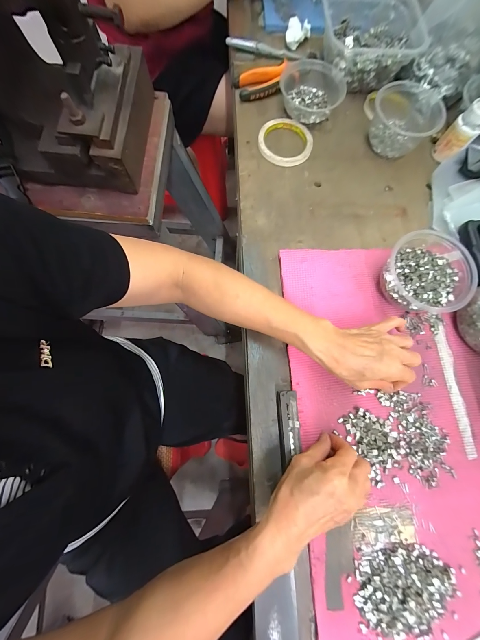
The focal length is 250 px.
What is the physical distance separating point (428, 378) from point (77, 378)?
0.446 meters

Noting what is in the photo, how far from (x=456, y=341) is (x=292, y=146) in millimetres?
420

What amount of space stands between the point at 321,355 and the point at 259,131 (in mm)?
412

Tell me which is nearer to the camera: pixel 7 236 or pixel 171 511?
pixel 7 236

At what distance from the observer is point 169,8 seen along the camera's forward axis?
0.529 meters

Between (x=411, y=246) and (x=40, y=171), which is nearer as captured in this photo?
(x=411, y=246)

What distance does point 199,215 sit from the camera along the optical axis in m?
0.896

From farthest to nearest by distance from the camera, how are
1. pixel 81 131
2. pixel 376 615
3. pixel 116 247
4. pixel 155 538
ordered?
pixel 155 538 > pixel 81 131 > pixel 376 615 > pixel 116 247

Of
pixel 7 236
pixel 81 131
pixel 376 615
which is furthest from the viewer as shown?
pixel 81 131

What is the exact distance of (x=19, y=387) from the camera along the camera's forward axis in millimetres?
188

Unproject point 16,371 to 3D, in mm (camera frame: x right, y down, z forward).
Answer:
(-168, 39, 187)

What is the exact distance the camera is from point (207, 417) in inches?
21.42

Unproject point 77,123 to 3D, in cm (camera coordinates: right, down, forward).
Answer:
(-23.5, -28.5, 36.9)

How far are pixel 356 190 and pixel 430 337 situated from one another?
279 millimetres

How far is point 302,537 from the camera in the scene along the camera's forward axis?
23.2 centimetres

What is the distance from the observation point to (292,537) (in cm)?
23.0

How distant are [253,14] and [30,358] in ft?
2.626

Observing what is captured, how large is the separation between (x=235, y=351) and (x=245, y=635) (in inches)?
29.46

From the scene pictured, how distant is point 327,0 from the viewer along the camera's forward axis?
46.6cm

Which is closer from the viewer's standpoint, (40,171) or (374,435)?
(374,435)

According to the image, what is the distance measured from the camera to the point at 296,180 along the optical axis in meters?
0.440

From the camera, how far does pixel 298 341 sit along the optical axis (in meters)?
0.298

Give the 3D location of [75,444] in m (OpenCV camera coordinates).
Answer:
(-0.162, 0.123, 0.243)
